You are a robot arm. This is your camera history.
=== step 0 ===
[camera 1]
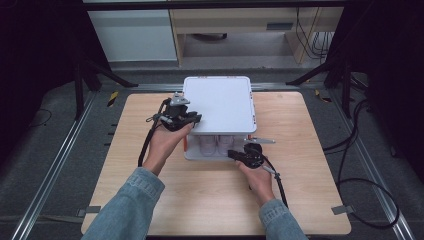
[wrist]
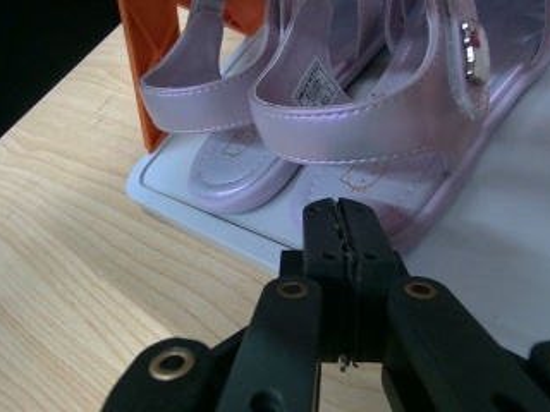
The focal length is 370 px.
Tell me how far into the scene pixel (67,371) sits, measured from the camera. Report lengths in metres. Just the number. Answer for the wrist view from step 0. 0.174
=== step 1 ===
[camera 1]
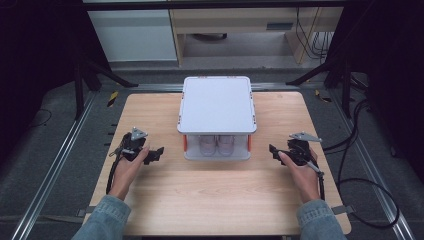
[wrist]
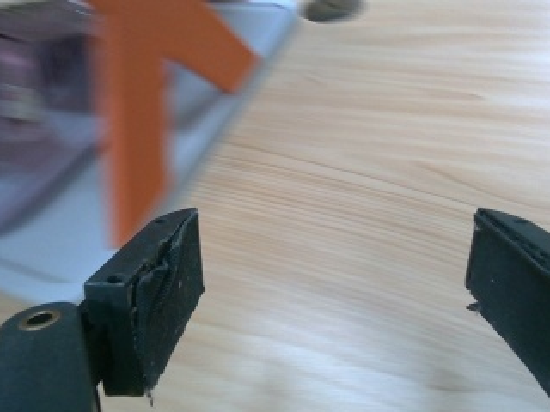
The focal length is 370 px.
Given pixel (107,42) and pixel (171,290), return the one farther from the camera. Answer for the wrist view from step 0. pixel (107,42)
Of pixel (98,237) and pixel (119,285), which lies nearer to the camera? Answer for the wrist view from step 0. pixel (119,285)
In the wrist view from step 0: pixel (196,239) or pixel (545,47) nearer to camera pixel (545,47)
